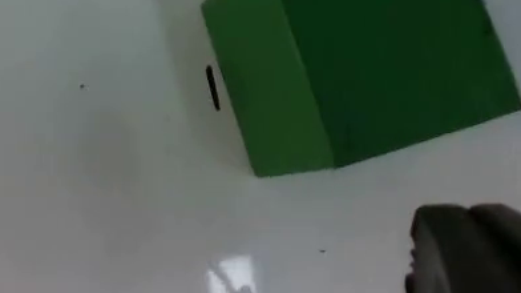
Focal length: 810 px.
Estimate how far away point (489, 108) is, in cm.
18.1
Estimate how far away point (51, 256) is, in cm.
20.6
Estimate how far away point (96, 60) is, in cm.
22.1
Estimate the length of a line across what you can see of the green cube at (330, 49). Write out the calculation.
Real size ≈ 6.8 cm
Edge pixels: (224, 83), (483, 2)
Size in the image = √((483 − 224)² + (83 − 2)²) = 271 px
